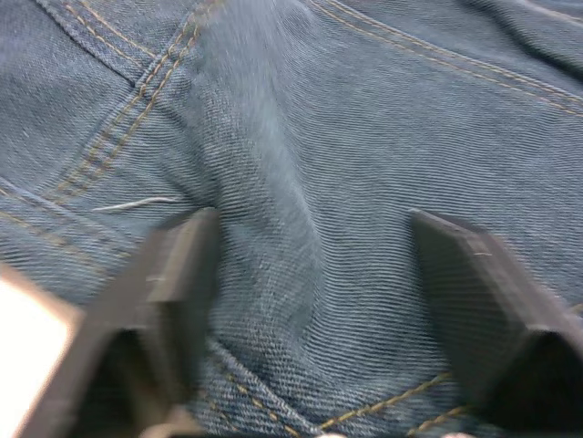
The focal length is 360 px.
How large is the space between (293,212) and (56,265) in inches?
2.27

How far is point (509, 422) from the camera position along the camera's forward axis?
0.063 meters

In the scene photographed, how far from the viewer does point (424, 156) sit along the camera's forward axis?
0.113 metres

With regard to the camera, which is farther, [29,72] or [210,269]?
[29,72]

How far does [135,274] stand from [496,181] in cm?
10.7

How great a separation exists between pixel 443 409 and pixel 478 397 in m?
0.011

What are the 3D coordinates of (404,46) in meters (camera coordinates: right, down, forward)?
(0.046, -0.067, 0.139)

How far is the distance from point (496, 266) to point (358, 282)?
0.119ft

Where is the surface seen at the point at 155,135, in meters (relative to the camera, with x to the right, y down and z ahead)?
(-0.040, -0.025, 0.107)

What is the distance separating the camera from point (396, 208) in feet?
0.344

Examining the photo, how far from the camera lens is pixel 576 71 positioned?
12.9cm

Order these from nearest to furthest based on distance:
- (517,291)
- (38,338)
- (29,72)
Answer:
(517,291)
(38,338)
(29,72)

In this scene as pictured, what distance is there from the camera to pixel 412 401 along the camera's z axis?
0.252 feet

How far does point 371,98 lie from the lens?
12.8cm

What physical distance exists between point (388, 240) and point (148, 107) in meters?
0.082

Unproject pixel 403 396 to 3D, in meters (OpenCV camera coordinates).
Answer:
(0.025, 0.039, 0.078)

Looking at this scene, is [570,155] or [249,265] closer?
[249,265]

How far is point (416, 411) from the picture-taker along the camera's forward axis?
0.075 metres

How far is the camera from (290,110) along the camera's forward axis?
11.4 centimetres

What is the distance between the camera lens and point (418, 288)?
0.302ft

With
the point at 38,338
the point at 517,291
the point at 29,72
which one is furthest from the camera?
the point at 29,72

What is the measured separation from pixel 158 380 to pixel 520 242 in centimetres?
10.2
